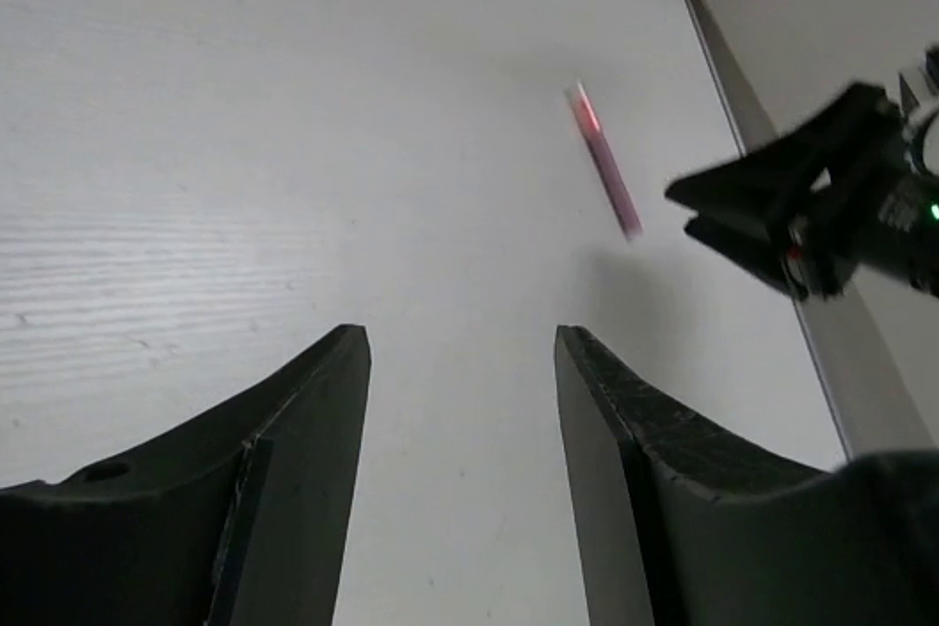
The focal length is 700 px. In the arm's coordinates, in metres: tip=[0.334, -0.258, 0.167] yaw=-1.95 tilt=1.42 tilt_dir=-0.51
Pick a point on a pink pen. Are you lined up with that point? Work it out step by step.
Pink pen: at (578, 100)
Going straight down, the gripper lands at: (190, 457)
Gap right in the picture ≈ 0.221 m
Gap up in the picture ≈ 0.283 m
Picture right, in the arm's axes = (cos(yaw), sin(yaw)) = (cos(-1.95), sin(-1.95)) = (-0.370, -0.929)
Picture up, in the arm's axes = (-sin(yaw), cos(yaw)) = (0.929, -0.370)
Move = gap right * picture right + gap up * picture up = 0.221 * (-0.370, -0.929) + 0.283 * (0.929, -0.370) = (0.181, -0.310) m
New position = tip + move = (0.334, -0.258) + (0.181, -0.310) = (0.515, -0.568) m
Distance to move = sqrt(0.181^2 + (-0.310)^2) = 0.359 m
Lined up (within 0.02 m)? 0.359 >= 0.02, so no
